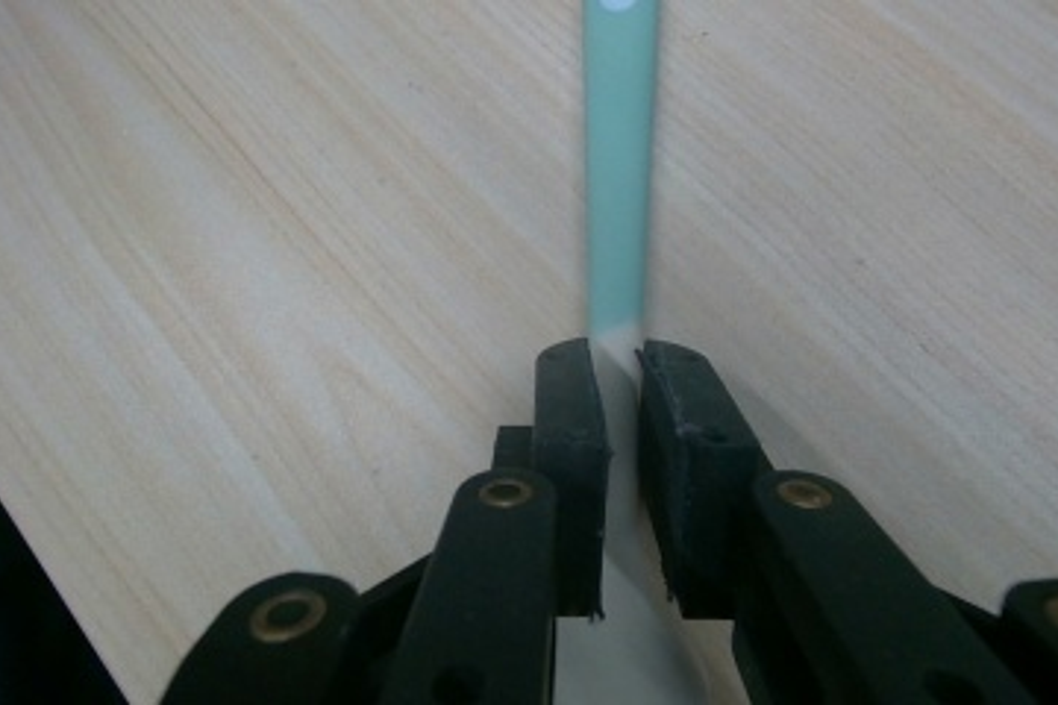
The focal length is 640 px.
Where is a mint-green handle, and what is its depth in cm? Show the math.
Pixel: (624, 148)
Endpoints: (586, 167), (650, 167)
Apparent size = 650 − 586 = 64 px
Physical size ≈ 1.2 cm
Depth = focal length × physical size / apparent size = 640 × 1.2 / 64 = 12.0 cm
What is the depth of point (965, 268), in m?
0.112
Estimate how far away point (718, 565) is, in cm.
7.3
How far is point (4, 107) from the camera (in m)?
0.141
